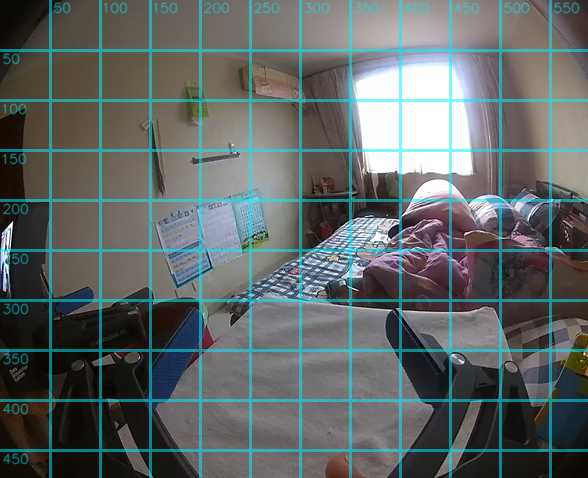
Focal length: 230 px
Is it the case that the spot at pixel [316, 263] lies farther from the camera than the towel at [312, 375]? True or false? true
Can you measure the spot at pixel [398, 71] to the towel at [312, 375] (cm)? 313
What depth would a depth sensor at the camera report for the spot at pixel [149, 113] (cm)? 125
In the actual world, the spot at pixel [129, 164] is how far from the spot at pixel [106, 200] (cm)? 31
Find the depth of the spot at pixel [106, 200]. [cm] 111
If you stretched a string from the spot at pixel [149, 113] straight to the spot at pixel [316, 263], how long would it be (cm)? 172
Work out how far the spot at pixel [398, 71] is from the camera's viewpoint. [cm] 192
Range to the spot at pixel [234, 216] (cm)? 208
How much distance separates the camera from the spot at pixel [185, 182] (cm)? 163
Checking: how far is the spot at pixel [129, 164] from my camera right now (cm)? 122
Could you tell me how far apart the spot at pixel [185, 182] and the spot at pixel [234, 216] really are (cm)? 59
